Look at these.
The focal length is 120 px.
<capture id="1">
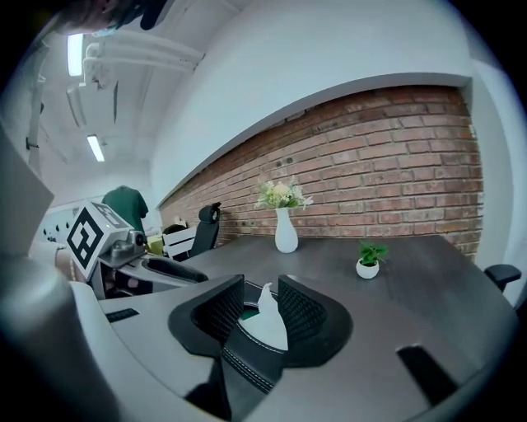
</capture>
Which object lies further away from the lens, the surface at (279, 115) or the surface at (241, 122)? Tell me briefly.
The surface at (241, 122).
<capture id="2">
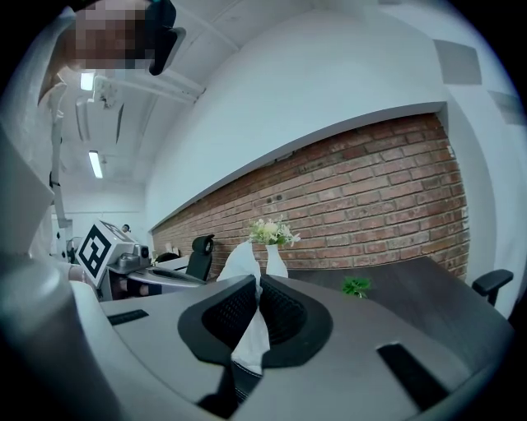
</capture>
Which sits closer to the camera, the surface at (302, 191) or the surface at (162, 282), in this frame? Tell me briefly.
The surface at (162, 282) is closer.
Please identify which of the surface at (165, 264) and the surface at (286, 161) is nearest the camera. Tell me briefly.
Closer: the surface at (286, 161)
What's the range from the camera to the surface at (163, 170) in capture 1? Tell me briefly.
It's 73.8 inches away.
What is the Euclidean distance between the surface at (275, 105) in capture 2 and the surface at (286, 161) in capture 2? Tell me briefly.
Somewhere around 13.8 inches.
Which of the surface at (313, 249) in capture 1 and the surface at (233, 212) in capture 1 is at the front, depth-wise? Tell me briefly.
The surface at (313, 249) in capture 1, I think.
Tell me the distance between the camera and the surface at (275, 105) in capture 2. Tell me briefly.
Around 23.2 inches.
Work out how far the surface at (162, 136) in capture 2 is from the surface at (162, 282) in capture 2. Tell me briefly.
About 123.8 inches, straight-line.
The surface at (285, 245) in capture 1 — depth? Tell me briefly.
It's 21.1 inches away.
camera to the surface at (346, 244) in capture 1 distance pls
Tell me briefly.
19.1 inches or so.
